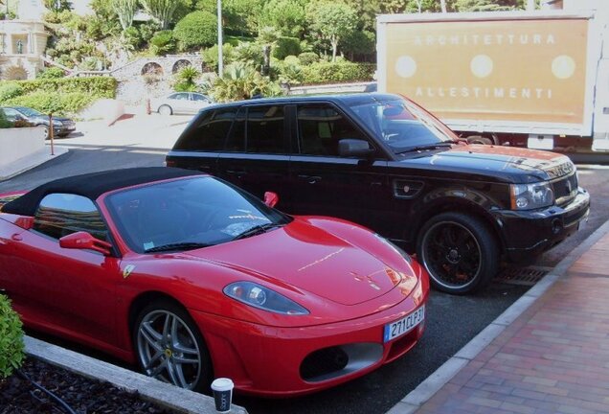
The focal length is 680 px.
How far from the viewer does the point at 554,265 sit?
22.2ft

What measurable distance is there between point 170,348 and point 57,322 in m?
1.24

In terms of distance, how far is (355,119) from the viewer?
6.46 metres

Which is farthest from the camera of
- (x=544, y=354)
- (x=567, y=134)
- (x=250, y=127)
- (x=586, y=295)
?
(x=567, y=134)

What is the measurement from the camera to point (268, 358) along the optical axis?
144 inches

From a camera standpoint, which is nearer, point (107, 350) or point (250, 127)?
point (107, 350)

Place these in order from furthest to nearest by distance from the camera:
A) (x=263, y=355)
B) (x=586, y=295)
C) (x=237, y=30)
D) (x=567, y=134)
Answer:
(x=237, y=30)
(x=567, y=134)
(x=586, y=295)
(x=263, y=355)

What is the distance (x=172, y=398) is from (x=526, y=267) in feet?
14.7

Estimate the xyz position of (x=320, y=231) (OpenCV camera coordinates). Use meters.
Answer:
(0.12, 0.18, 5.02)

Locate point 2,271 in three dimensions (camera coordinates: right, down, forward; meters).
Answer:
(-2.33, 0.50, 5.23)

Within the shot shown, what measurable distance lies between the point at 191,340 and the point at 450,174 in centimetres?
294

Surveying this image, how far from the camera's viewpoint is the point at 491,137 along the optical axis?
14578 millimetres

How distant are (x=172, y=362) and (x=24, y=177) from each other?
16.1 meters

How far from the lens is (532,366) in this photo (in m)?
4.30

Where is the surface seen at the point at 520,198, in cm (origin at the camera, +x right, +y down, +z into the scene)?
(180, -7, 565)

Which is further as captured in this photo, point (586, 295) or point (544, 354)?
point (586, 295)

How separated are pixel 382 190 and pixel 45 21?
66553 mm

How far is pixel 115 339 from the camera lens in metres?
4.42

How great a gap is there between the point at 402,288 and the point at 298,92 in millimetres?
40590

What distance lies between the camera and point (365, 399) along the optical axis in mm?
4066

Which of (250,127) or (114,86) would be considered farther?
(114,86)

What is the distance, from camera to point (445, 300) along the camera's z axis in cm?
590

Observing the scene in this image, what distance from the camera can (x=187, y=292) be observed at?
3.92 m
